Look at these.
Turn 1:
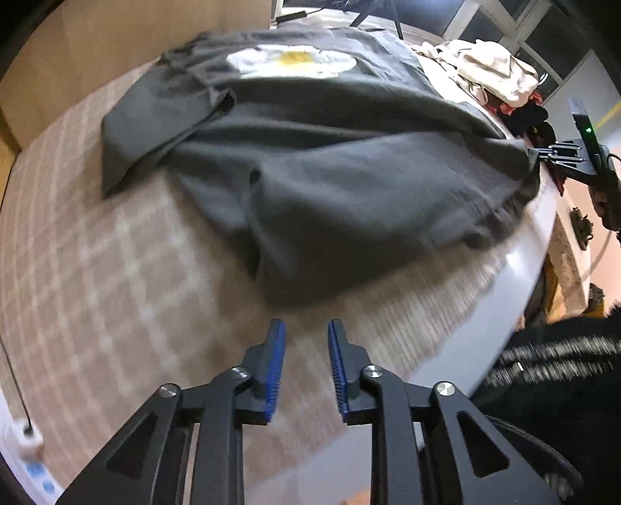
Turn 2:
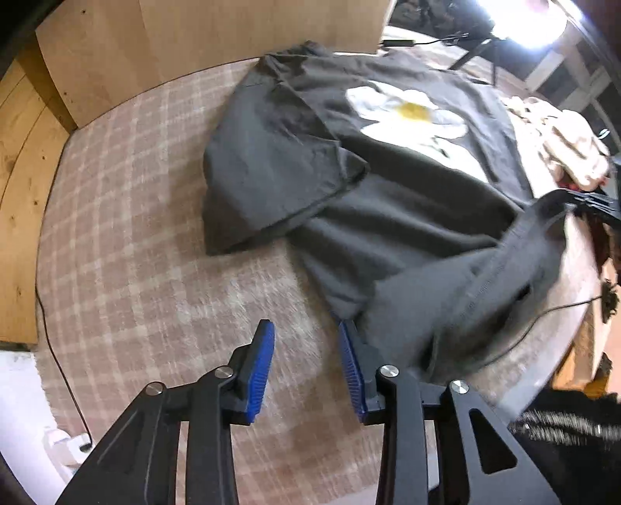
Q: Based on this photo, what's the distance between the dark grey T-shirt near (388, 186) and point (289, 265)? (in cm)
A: 12.6 cm
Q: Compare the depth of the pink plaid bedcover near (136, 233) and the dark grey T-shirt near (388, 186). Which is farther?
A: the dark grey T-shirt
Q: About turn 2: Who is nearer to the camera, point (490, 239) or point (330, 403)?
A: point (330, 403)
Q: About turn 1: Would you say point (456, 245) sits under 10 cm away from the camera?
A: no
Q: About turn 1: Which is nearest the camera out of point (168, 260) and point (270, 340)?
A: point (270, 340)
